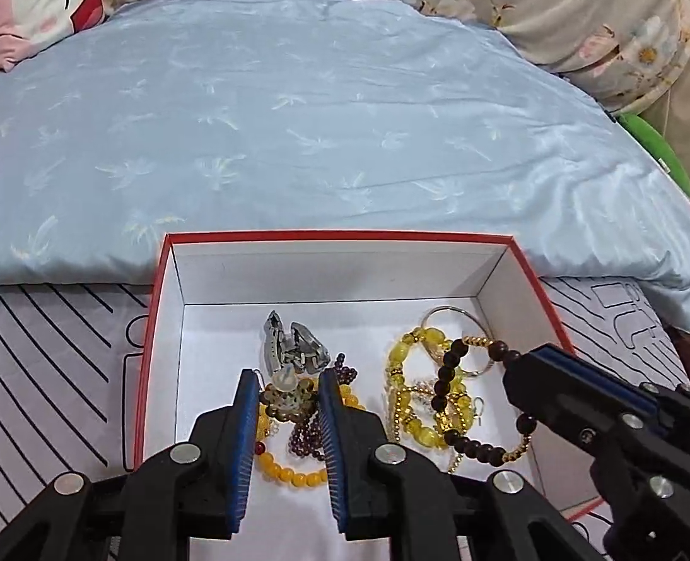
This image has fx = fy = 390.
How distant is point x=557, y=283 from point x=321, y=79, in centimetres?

36.5

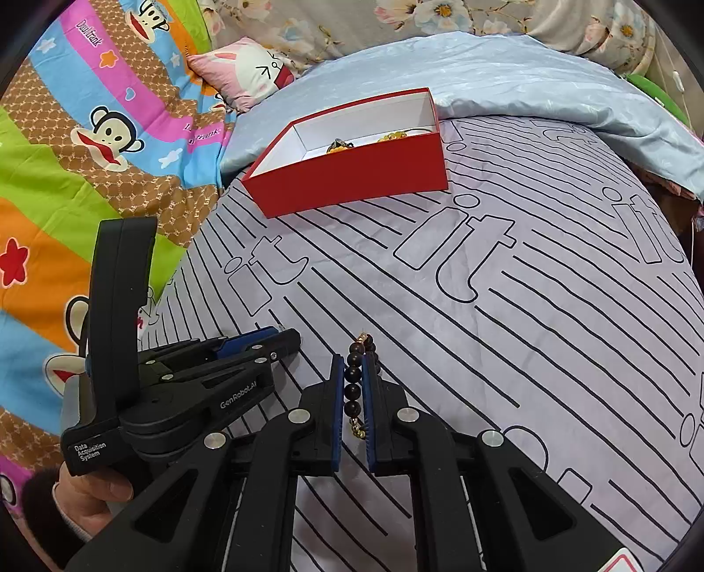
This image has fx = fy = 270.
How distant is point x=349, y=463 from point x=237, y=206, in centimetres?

39.1

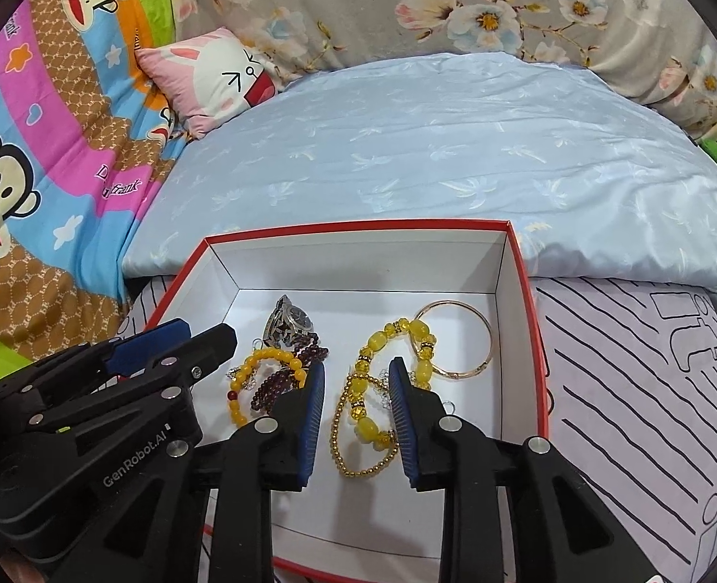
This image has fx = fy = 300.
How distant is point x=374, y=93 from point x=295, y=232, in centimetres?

49.0

